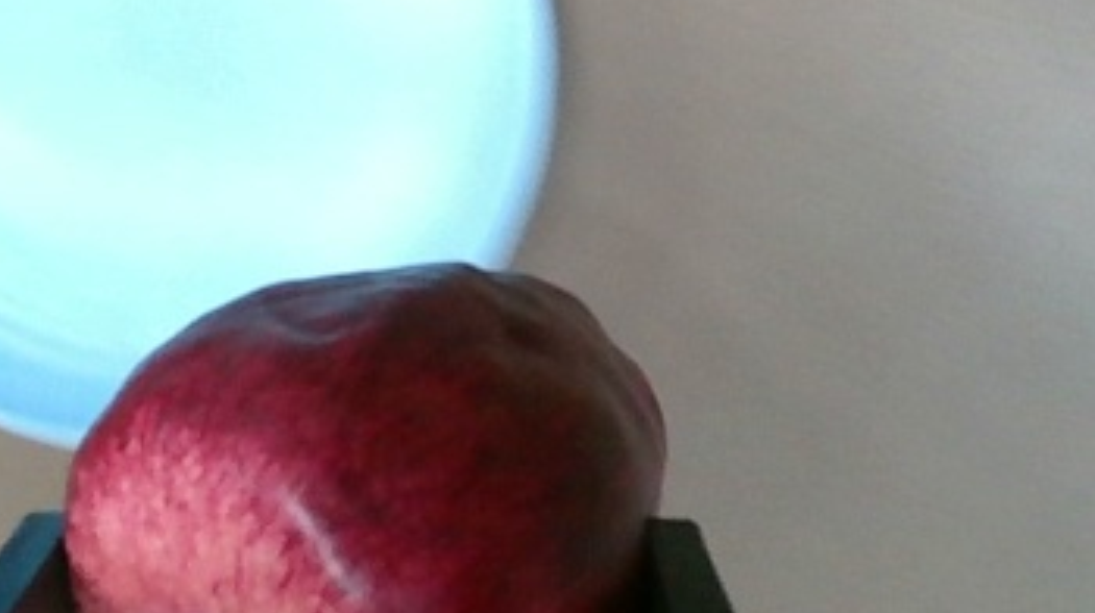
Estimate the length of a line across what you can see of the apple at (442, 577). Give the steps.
Physical span ~ 6.7 cm
Edge pixels: (73, 577), (642, 577)
Span in the image = 642 - 73 = 569 px
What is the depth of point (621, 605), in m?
0.14
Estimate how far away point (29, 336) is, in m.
0.31
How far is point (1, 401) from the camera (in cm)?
30.6
